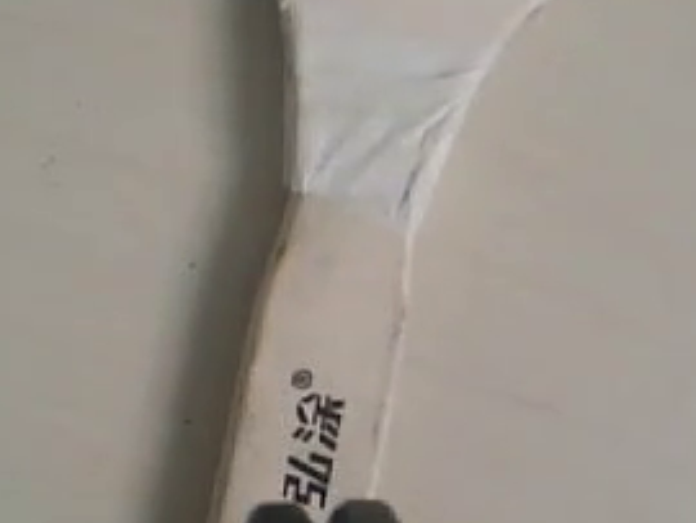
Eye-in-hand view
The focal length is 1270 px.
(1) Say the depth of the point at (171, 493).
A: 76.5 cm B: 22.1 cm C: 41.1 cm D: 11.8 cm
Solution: B: 22.1 cm
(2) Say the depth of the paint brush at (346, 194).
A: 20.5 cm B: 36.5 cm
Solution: A: 20.5 cm
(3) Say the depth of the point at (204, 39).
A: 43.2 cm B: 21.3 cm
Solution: B: 21.3 cm
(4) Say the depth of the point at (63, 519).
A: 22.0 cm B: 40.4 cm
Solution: A: 22.0 cm
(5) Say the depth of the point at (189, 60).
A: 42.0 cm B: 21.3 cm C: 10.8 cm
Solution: B: 21.3 cm
